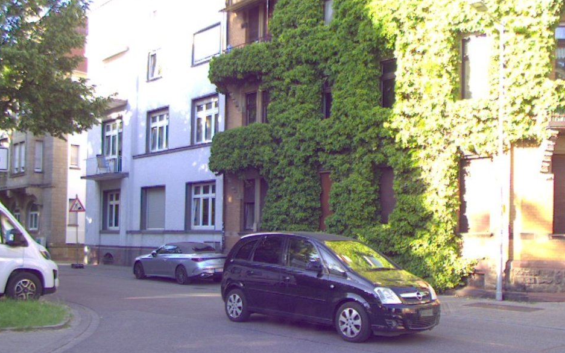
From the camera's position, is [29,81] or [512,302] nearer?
[512,302]

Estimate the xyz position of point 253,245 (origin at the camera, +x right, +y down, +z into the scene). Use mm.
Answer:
(-528, 1193, 10605)

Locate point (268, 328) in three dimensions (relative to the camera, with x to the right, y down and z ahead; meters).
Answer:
(-0.24, 2.32, 9.28)

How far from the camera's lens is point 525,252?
15915mm

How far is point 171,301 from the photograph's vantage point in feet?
43.0

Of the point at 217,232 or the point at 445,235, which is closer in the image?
the point at 445,235

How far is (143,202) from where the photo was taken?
29.5 metres

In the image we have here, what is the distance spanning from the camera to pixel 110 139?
32.3m

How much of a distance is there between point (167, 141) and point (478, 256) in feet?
53.8

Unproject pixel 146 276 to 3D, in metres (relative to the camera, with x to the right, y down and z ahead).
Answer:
(-5.11, 3.61, 21.74)

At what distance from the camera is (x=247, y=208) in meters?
24.4

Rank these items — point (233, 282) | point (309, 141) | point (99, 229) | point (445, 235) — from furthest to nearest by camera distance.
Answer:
point (99, 229), point (309, 141), point (445, 235), point (233, 282)

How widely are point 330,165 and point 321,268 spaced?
11.5 m

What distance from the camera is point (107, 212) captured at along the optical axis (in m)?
32.2

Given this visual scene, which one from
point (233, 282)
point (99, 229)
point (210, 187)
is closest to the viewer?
point (233, 282)

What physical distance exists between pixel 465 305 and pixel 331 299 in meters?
5.84

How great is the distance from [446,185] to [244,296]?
884 centimetres

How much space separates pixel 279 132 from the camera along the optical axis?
21655 millimetres

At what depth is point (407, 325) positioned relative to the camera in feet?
28.4

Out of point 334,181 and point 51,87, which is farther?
point 334,181

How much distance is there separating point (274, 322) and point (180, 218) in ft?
57.7

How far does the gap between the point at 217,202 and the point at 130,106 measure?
8778mm

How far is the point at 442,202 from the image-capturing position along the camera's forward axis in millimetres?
17236
